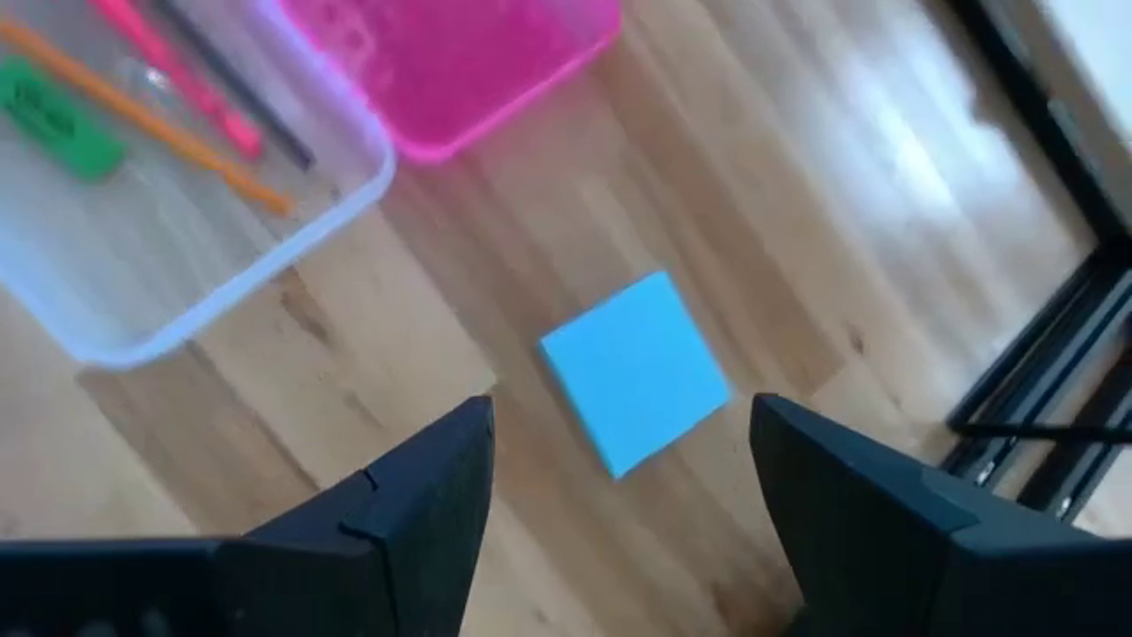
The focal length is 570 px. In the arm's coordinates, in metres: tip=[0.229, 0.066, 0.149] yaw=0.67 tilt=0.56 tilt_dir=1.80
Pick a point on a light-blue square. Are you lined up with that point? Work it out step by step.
Light-blue square: pixel (639, 370)
Going straight down, the gripper lands at: (503, 409)
Offset right in the picture ≈ 0.069 m
Offset up in the picture ≈ 0.021 m
Picture right, in the arm's axes = (cos(yaw), sin(yaw)) = (cos(0.67), sin(0.67)) = (0.784, 0.621)
Picture up, in the arm's axes = (-sin(yaw), cos(yaw)) = (-0.621, 0.784)
Move = offset right × picture right + offset up × picture up = 0.069 × (0.784, 0.621) + 0.021 × (-0.621, 0.784) = (0.041, 0.059) m
New position = tip + move = (0.229, 0.066) + (0.041, 0.059) = (0.270, 0.125) m
Length of the move = √(0.041² + 0.059²) = 0.072 m
Lined up (within 0.02 m)? 0.072 ≥ 0.02, so no
